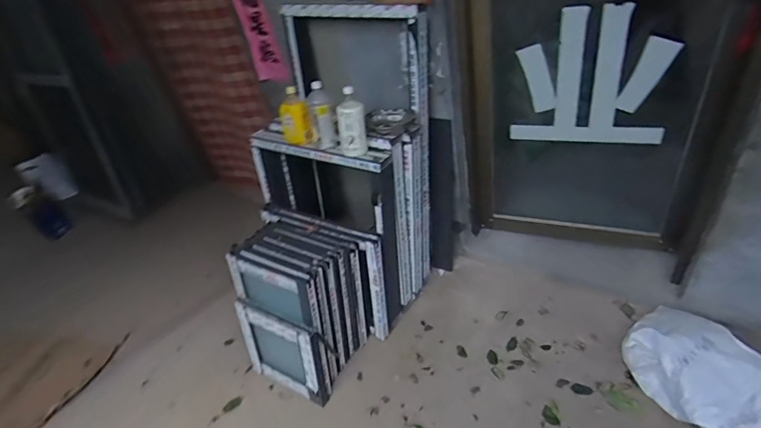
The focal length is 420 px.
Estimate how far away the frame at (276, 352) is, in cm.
159.1
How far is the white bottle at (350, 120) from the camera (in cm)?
142.5
